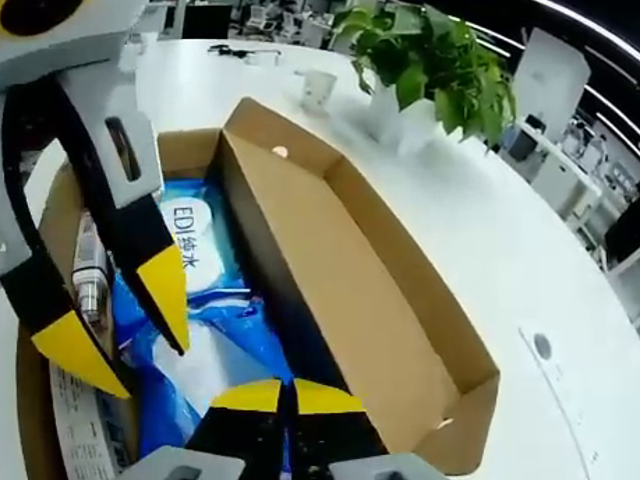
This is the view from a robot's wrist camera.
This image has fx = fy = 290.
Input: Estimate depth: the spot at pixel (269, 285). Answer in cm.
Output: 18.0 cm
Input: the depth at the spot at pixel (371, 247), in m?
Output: 0.301 m
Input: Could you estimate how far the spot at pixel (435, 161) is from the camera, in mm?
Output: 591 mm
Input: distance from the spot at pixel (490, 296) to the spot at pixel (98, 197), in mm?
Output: 399 mm
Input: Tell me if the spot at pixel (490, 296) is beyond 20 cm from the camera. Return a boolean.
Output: true
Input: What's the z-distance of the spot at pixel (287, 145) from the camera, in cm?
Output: 30.9 cm
